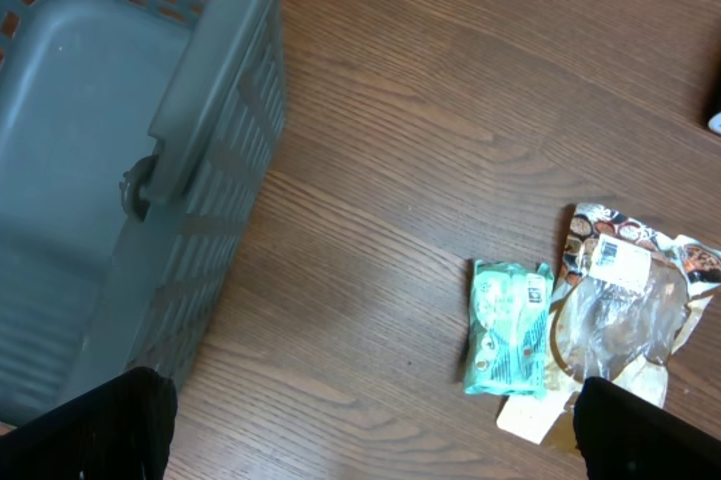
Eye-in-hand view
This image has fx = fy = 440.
Prompt: Give the 3D coordinates of the teal packet relative to the camera origin, in inches, with the axis convention x right, y down, z forward.
Response: (5.0, 1.7, 15.3)

